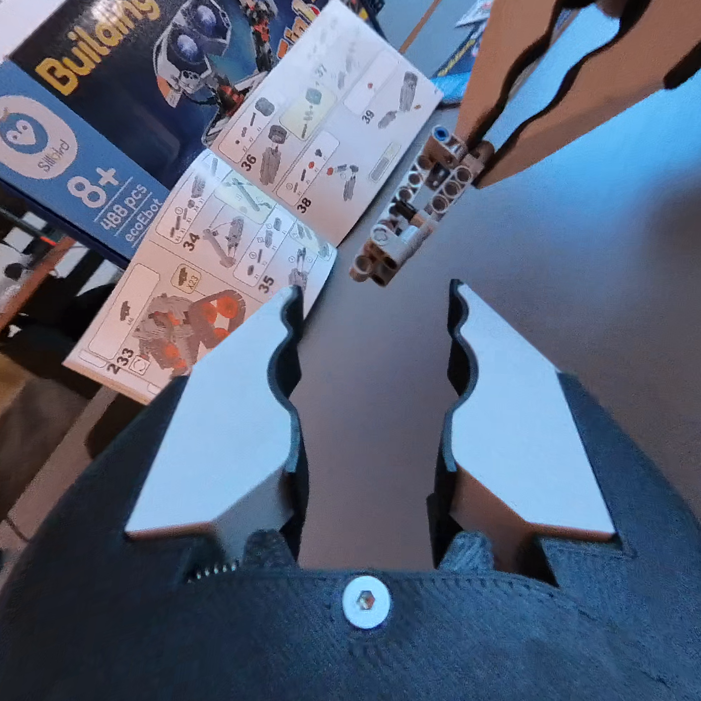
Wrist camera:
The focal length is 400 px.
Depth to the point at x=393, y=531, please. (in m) 0.193
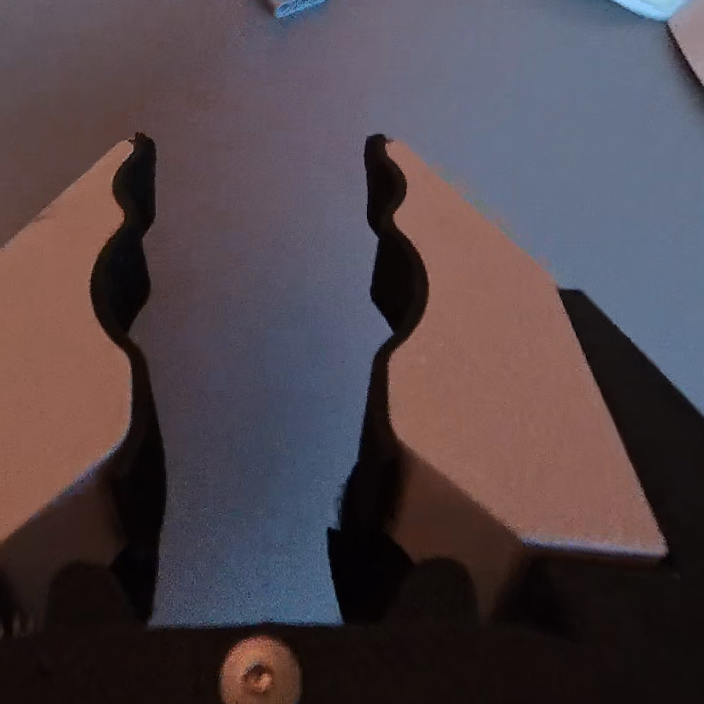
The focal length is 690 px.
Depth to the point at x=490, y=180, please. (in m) 0.222
